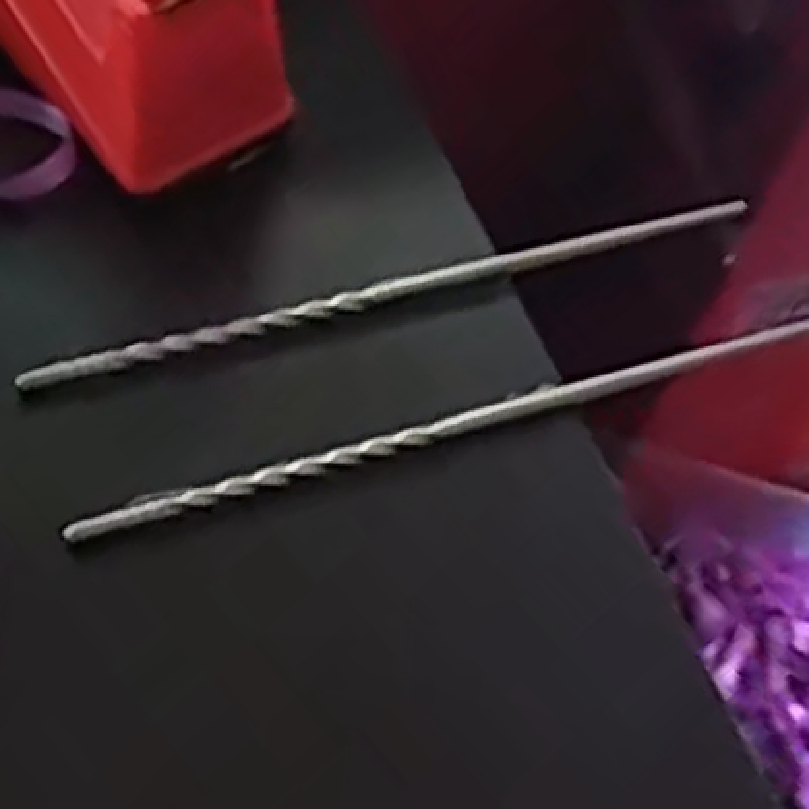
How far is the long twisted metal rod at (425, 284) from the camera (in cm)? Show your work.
Edge pixels: (14, 384), (746, 206)
True size ≈ 21.6 cm
Size in the image = √((746 − 14)² + (384 − 206)²) = 753 px
Focal length ≈ 1350 px
Distance = focal length × true size / size in the image = 1350 × 21.6 / 753 = 38.7 cm
